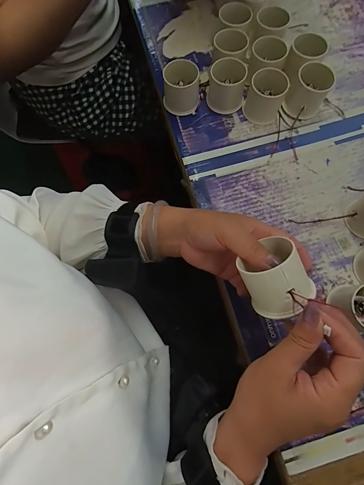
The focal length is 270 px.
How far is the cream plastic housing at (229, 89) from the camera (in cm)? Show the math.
Edges: (230, 57), (223, 114)
True size ~ 8.5 cm
Size in pixels = sqrt((230 - 223)**2 + (114 - 57)**2) = 57 px
Depth = focal length * true size / size in pixels = 270 * 8.5 / 57 = 40.3 cm
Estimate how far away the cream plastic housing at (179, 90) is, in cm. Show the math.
Edges: (181, 58), (181, 116)
True size ~ 8.4 cm
Size in pixels = 116 - 58 = 58 px
Depth = focal length * true size / size in pixels = 270 * 8.4 / 58 = 39.1 cm
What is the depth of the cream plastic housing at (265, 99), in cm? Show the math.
Edges: (275, 68), (256, 124)
True size ~ 8.5 cm
Size in pixels = sqrt((275 - 256)**2 + (124 - 68)**2) = 59 px
Depth = focal length * true size / size in pixels = 270 * 8.5 / 59 = 38.9 cm
